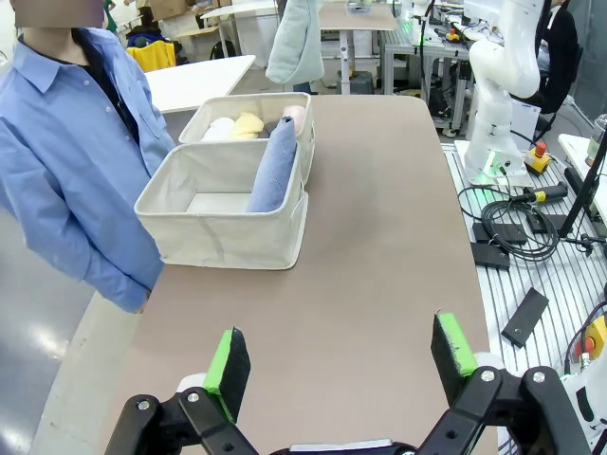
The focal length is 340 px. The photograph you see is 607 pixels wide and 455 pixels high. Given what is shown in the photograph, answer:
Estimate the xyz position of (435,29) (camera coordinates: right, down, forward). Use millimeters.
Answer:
(1054, -1591, 2240)

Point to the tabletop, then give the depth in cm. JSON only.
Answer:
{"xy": [379, 275], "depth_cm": 58.9}

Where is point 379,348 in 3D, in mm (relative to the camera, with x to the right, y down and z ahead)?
(119, 179, 496)

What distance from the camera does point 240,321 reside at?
550 millimetres

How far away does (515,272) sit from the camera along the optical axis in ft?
2.348

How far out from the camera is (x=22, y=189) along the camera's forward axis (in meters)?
0.477

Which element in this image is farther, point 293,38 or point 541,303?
point 541,303

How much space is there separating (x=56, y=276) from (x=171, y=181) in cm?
179.1

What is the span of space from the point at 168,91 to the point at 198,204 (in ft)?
2.961

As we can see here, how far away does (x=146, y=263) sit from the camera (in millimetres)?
783

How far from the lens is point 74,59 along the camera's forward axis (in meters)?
0.526

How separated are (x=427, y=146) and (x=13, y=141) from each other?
0.945 meters

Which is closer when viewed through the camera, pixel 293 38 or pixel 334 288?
pixel 293 38

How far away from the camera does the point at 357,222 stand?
682mm

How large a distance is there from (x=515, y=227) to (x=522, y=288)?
0.191 m

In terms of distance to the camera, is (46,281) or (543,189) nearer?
(543,189)

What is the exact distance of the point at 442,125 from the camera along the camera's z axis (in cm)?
256.3

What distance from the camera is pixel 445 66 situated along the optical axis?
8.204 feet
